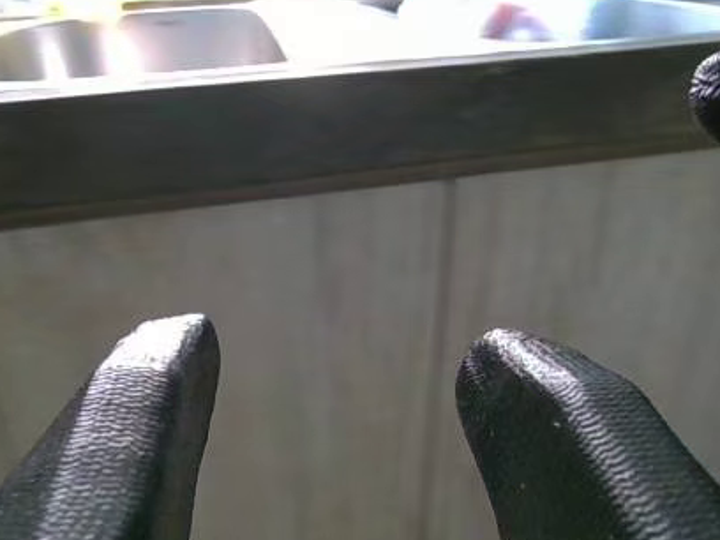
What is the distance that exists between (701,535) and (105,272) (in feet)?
1.676

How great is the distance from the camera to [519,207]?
59.8 centimetres

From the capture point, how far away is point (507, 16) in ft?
2.362

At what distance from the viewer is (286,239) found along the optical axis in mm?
551

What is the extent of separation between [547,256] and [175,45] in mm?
567

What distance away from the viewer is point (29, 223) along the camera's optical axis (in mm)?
484

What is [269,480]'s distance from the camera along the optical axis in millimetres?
667

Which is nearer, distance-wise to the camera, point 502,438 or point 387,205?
point 502,438

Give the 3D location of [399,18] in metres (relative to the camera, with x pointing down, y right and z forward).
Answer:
(-0.273, 0.042, 0.799)

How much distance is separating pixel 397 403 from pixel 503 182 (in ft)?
0.725

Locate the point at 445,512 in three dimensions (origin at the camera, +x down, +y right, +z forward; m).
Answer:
(0.253, 0.088, 0.756)

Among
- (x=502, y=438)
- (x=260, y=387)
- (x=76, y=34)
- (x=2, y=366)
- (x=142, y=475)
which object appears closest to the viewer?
(x=142, y=475)

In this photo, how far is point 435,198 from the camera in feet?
1.877

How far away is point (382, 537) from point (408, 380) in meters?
0.204

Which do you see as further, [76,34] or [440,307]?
[76,34]

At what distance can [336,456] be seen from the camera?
67.4 centimetres

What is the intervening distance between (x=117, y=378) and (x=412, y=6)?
764 mm

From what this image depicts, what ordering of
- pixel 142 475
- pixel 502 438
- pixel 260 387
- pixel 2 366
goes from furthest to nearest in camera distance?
pixel 260 387 → pixel 2 366 → pixel 502 438 → pixel 142 475

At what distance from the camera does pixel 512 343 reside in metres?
0.093

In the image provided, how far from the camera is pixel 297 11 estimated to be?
916mm

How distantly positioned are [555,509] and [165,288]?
49.8cm

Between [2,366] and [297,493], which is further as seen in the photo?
[297,493]

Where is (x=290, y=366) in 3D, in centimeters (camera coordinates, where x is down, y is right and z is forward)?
(8.2, -6.0, 61.0)
